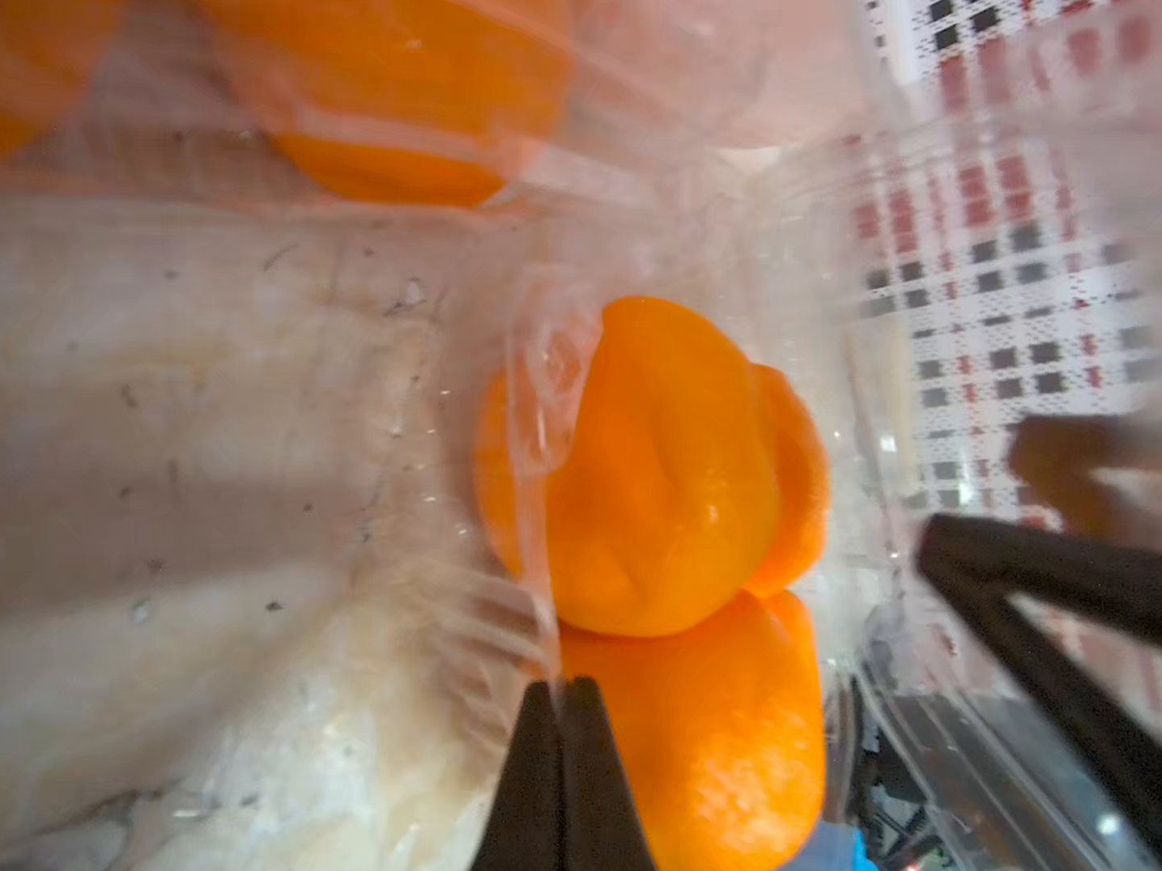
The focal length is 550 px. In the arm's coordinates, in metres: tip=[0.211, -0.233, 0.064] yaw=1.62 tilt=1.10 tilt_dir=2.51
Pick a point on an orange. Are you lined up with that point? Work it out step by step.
Orange: pixel (713, 703)
Where the gripper would land, going straight down: (387, 680)
Offset right in the image ≈ 0.041 m
Offset up in the image ≈ -0.004 m
Image right, in the arm's axes = (cos(yaw), sin(yaw)) = (cos(1.62), sin(1.62)) = (-0.049, 0.999)
Image up, in the arm's axes = (-sin(yaw), cos(yaw)) = (-0.999, -0.049)
Move = offset right × image right + offset up × image up = 0.041 × (-0.049, 0.999) + (-0.004) × (-0.999, -0.049) = (0.002, 0.041) m
Target = tip + move = (0.211, -0.233) + (0.002, 0.041) = (0.213, -0.192) m
Distance to move = √(0.002² + 0.041²) = 0.041 m
Lined up (within 0.02 m)? 0.041 ≥ 0.02, so no
